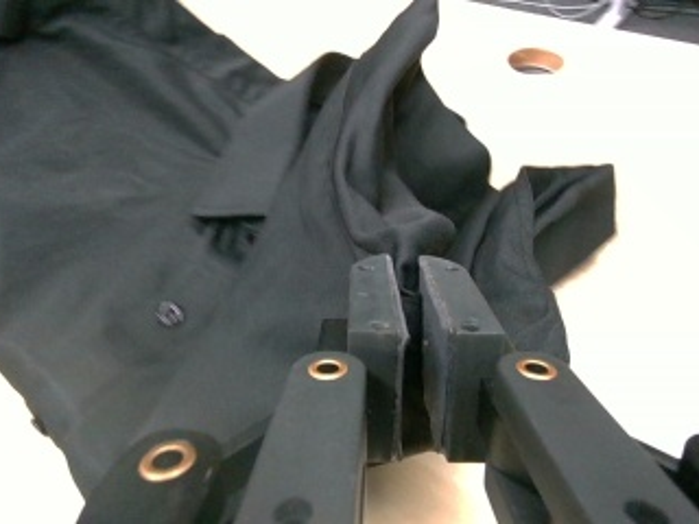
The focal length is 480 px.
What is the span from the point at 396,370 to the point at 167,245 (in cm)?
19.2

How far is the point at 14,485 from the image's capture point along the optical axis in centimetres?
18.1

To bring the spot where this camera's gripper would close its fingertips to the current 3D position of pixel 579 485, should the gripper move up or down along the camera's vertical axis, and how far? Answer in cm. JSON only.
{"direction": "down", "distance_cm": 1.7}

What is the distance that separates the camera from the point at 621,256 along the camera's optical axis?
24.4 cm

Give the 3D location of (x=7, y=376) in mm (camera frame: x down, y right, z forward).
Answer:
(49, -145, 205)

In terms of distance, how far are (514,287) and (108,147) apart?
0.778ft

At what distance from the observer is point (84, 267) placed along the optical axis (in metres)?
0.231

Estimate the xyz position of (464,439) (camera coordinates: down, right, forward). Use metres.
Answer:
(0.029, 0.019, 0.078)

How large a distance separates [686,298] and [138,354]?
25.6 cm

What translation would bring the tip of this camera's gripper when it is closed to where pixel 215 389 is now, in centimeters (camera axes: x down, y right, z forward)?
(4.1, -6.1, 6.4)

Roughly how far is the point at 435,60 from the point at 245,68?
0.165 metres

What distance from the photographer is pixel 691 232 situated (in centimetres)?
25.2

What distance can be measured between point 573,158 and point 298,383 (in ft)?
0.937

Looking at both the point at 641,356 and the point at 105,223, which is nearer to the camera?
the point at 641,356

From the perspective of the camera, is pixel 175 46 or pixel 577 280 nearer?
pixel 577 280

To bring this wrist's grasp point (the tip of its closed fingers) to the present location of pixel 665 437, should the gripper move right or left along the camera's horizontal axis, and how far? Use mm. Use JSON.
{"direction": "right", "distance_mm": 115}

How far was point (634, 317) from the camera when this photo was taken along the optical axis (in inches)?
8.70

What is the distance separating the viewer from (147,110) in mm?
287

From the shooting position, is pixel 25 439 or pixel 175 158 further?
pixel 175 158

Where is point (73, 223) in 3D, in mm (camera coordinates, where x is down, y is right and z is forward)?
(-20, -141, 246)

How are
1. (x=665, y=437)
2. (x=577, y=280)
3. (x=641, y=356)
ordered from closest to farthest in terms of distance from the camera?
(x=665, y=437), (x=641, y=356), (x=577, y=280)

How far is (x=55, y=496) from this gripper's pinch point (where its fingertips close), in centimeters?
16.1

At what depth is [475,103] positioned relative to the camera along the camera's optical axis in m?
0.342

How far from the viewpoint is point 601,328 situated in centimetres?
21.9

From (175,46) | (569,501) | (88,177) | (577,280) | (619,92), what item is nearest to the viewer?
(569,501)

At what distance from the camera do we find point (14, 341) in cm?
20.7
